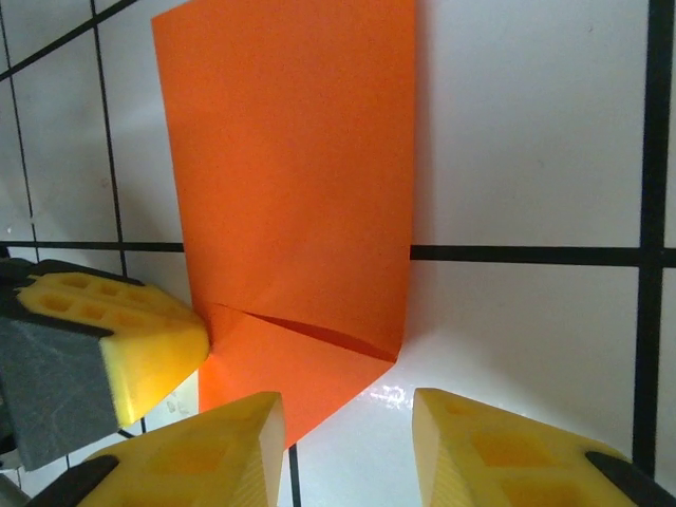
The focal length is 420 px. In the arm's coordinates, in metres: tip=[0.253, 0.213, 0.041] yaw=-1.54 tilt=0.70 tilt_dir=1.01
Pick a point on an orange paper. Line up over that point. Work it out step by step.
Orange paper: pixel (287, 92)
Where the gripper would land: (407, 371)
Error right in the picture ≈ -0.037 m
Error up in the picture ≈ 0.081 m
Picture right, in the arm's axes = (cos(yaw), sin(yaw)) = (cos(-1.54), sin(-1.54)) = (0.031, -1.000)
Picture up, in the arm's axes = (-sin(yaw), cos(yaw)) = (1.000, 0.031)
Move = error right * picture right + error up * picture up = -0.037 * (0.031, -1.000) + 0.081 * (1.000, 0.031) = (0.080, 0.040) m
Target = tip + move = (0.253, 0.213) + (0.080, 0.040) = (0.333, 0.253) m
Length of the move = sqrt(0.080^2 + 0.040^2) = 0.089 m
Lined up to begin with (within 0.02 m)? 0.089 >= 0.02, so no
